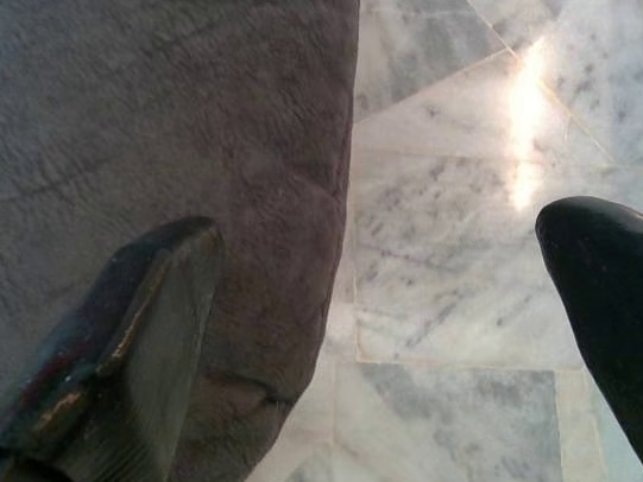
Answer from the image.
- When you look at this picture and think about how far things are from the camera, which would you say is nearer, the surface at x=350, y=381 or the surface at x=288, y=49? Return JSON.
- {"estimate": "surface at x=288, y=49"}
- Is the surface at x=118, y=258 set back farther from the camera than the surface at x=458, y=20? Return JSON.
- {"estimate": false}
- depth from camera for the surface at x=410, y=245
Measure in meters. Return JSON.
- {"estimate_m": 0.658}
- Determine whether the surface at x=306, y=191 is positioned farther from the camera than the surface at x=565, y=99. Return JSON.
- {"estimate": false}
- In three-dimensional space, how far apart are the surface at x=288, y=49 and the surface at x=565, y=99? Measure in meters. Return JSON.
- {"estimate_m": 0.735}
